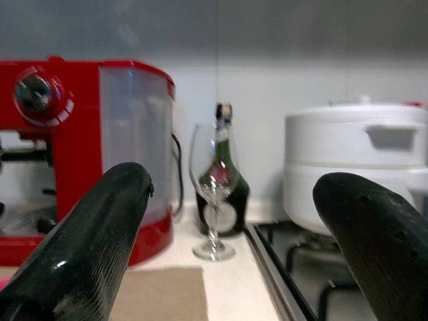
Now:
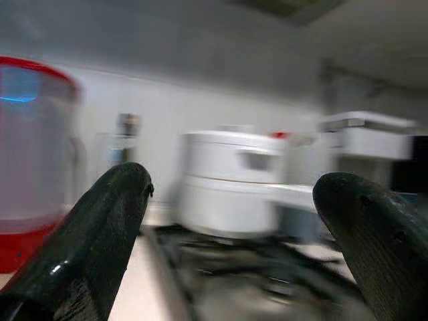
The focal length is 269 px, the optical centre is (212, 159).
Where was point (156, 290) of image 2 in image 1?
[266, 299]
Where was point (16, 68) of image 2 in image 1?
[113, 71]
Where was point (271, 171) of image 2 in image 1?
[411, 150]
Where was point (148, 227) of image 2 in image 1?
[251, 224]
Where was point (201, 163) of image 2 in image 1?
[309, 148]
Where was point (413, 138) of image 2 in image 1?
out of view
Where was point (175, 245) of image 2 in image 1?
[282, 245]
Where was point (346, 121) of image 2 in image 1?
out of view
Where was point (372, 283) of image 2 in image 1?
on the gripper
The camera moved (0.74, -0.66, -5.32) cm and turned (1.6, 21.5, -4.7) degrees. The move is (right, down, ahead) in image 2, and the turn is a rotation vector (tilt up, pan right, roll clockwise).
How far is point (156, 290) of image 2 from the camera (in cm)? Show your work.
Match in image 1: (266, 299)
Lens distortion: small
Corrected for the turn = (266, 299) rotated by (-1.6, -21.5, 4.7) degrees = (152, 309)
Parallax in y = 309 − 290 = 19 px
Pixels from centre = 309 − 159 = 150 px
Depth = (focal length × move down − pixels from centre × move ahead) ÷ parallax = (269 × (-0.66) − 150 × (-5.32)) ÷ 19 = (-177.54 − (-798)) ÷ 19 = 620.46 ÷ 19 = 32.7 cm
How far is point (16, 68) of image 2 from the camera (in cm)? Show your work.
Match in image 1: (113, 71)
Lens distortion: small
Corrected for the turn = (113, 71) rotated by (-1.6, -21.5, 4.7) degrees = (-15, 44)
Parallax in x = -15 − 16 = -31 px
Pixels from centre = -15 − 212 = -227 px
Depth = (focal length × move right − pixels from centre × move ahead) ÷ parallax = (269 × 0.74 − (-227) × (-5.32)) ÷ (-31) = (199.06 − 1207.64) ÷ (-31) = -1008.58 ÷ (-31) = 32.5 cm
